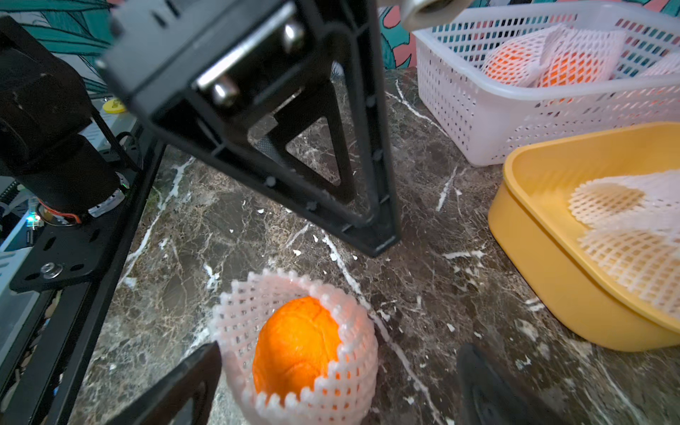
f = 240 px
### On which side of the gripper does the yellow tray @ (537, 231) appear in the picture, right or left?
right

### In camera depth, does carrying the yellow tray @ (537, 231) to the orange @ (298, 341) take it farther from the lens or closer to the lens?
closer

### which direction should the gripper slide sideways so it gets closer to the orange @ (298, 341)?
left

### Down or up in the picture: which way must the yellow tray @ (537, 231) go to end up at the orange @ (298, 341)?
down

